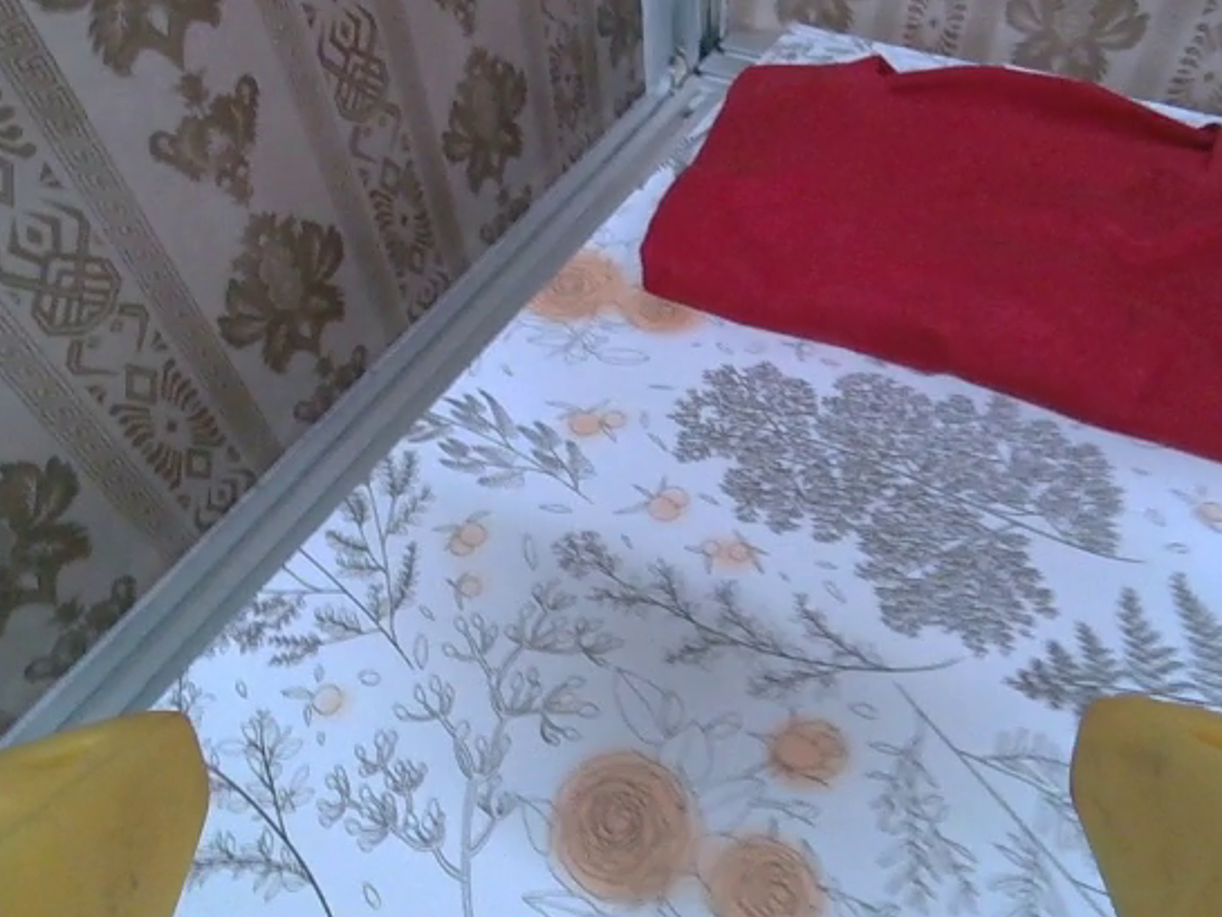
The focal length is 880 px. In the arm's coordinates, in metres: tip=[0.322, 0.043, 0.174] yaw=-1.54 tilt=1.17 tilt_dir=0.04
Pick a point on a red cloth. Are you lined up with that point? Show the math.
Red cloth: at (1028, 234)
Going straight down, the gripper lands: below the picture
Offset right in the picture ≈ 0.148 m
Offset up in the picture ≈ 0.232 m
Picture right, in the arm's axes = (cos(yaw), sin(yaw)) = (cos(-1.54), sin(-1.54)) = (0.031, -1.000)
Picture up, in the arm's axes = (-sin(yaw), cos(yaw)) = (1.000, 0.031)
Move = offset right · picture right + offset up · picture up = 0.148 · (0.031, -1.000) + 0.232 · (1.000, 0.031) = (0.237, -0.141) m
Goal = tip + move = (0.322, 0.043) + (0.237, -0.141) = (0.559, -0.098) m
Distance to move = √(0.237² + (-0.141)²) = 0.276 m
Lined up (within 0.02 m)? 0.276 ≥ 0.02, so no
